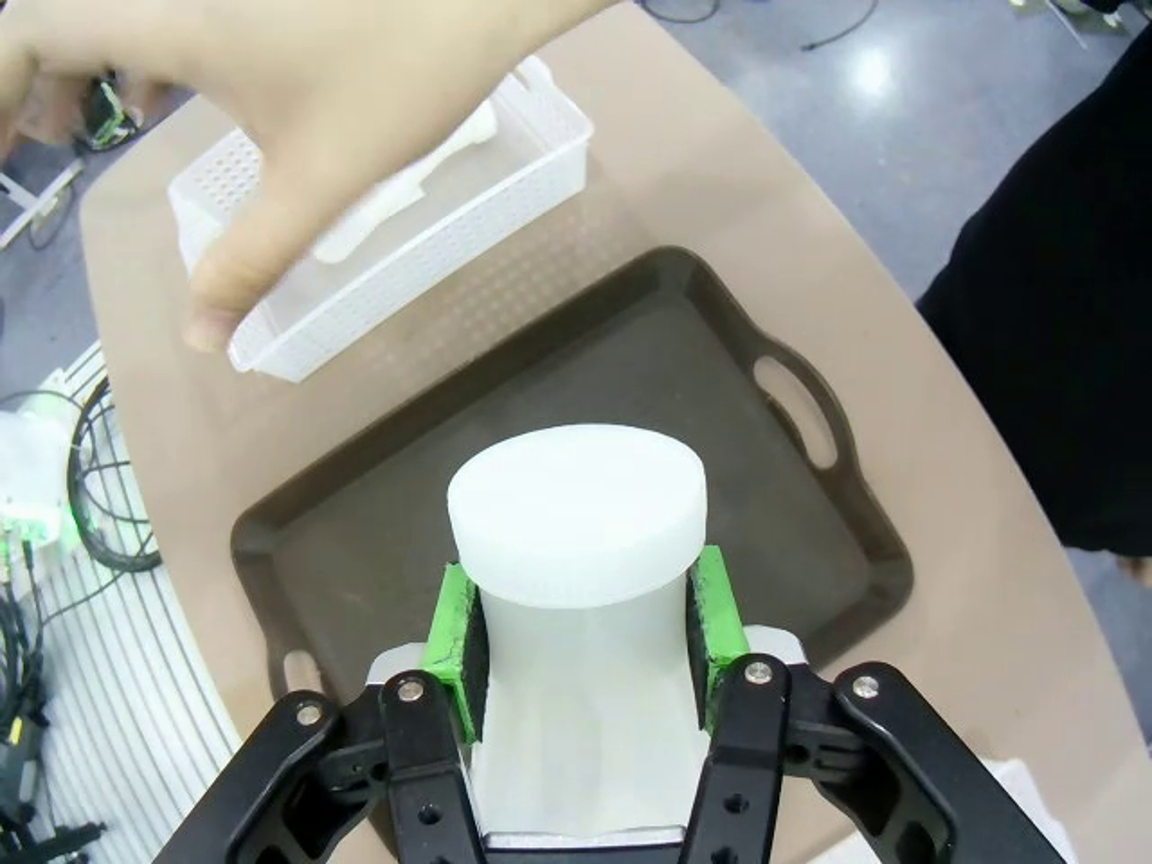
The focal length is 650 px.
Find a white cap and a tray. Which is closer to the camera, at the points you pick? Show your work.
White cap: at (573, 517), depth ~ 11.9 cm
Tray: at (342, 557), depth ~ 43.0 cm
Depths: 11.9 < 43.0
Closer to the camera: white cap
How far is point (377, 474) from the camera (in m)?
0.438
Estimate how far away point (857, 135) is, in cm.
140.9
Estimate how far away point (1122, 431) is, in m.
0.324
